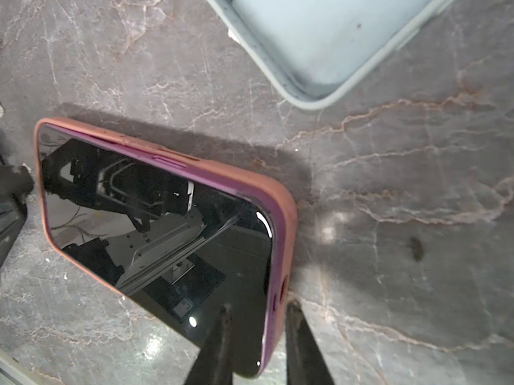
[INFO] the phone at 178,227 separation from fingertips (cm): 4.4
